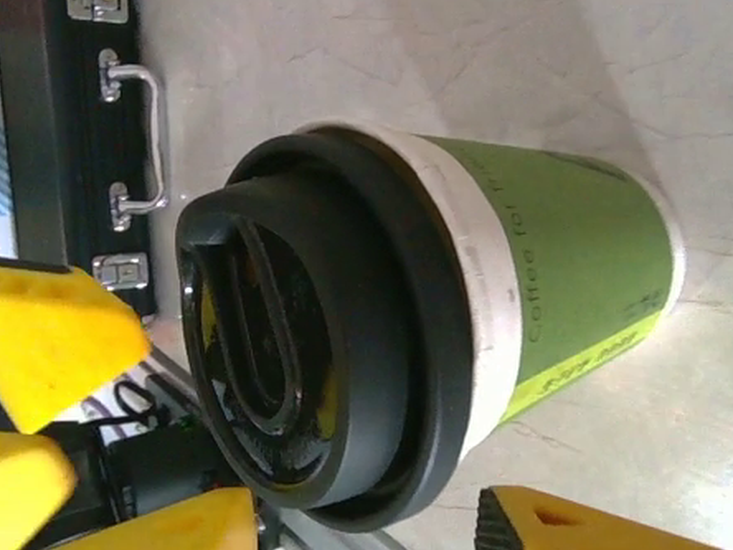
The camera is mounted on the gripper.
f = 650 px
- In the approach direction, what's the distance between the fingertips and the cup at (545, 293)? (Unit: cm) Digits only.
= 4.9
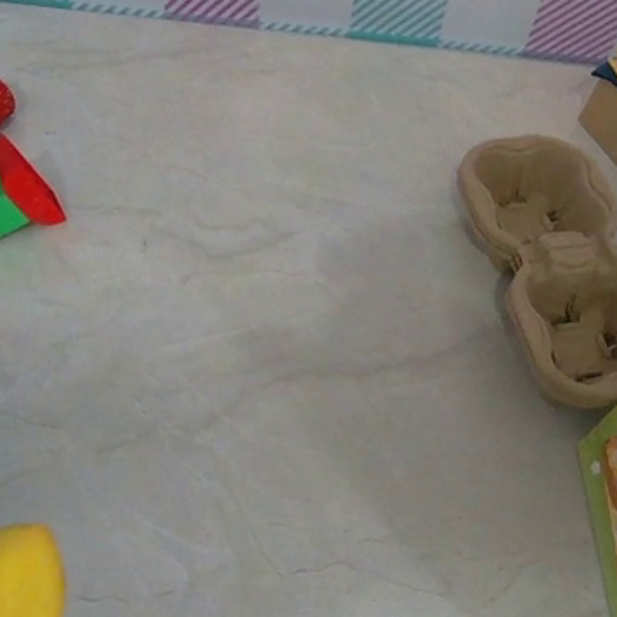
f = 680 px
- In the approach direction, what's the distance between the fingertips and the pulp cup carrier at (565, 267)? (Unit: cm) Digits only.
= 34.4
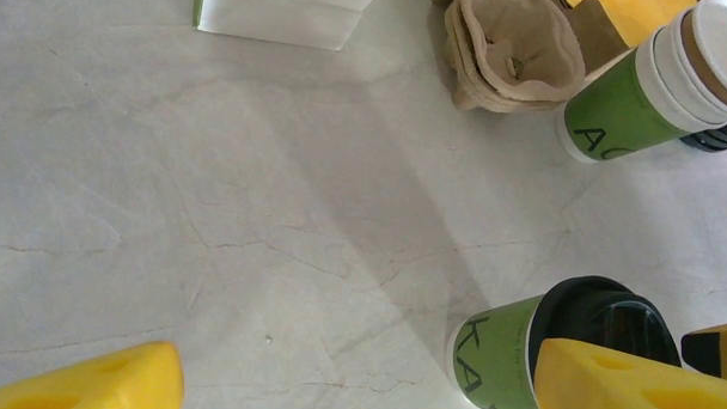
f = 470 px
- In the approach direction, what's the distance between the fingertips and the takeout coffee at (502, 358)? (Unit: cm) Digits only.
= 12.3
